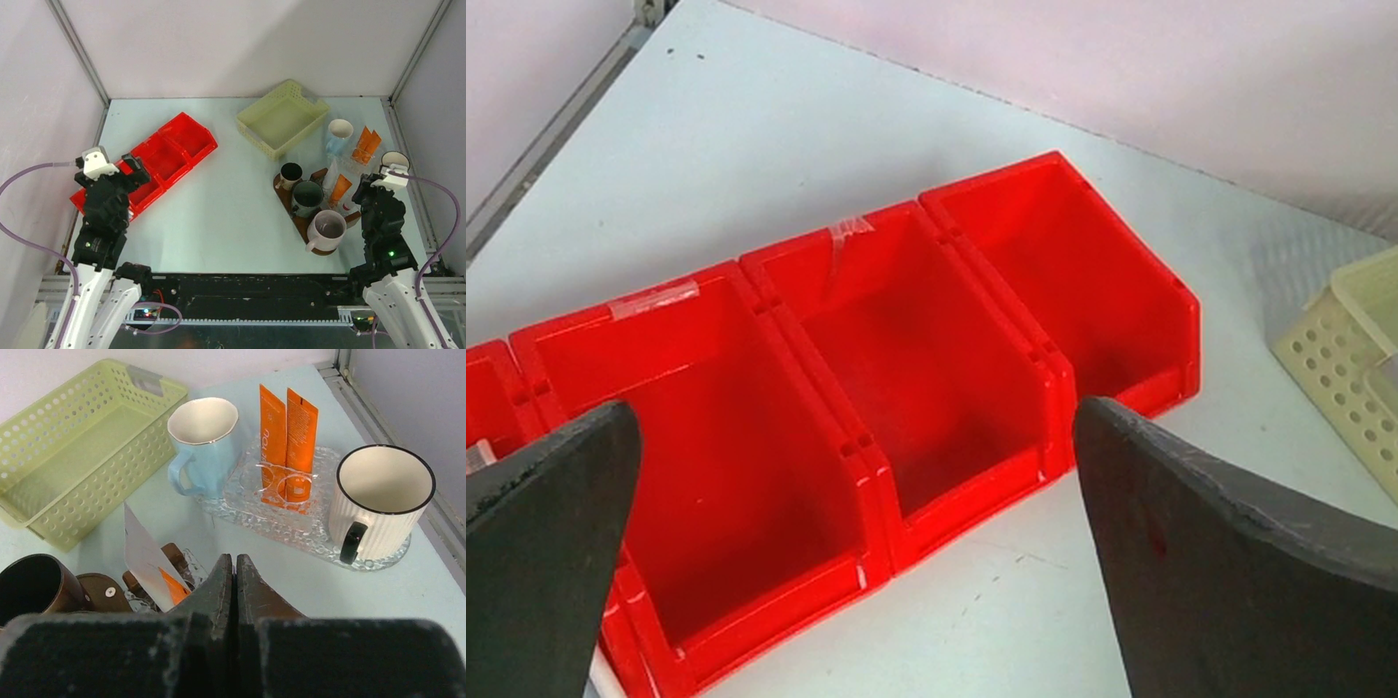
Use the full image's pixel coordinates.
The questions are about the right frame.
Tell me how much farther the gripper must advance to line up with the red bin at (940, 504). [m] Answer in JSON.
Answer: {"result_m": 0.096}
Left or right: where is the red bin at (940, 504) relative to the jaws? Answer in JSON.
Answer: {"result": "right"}
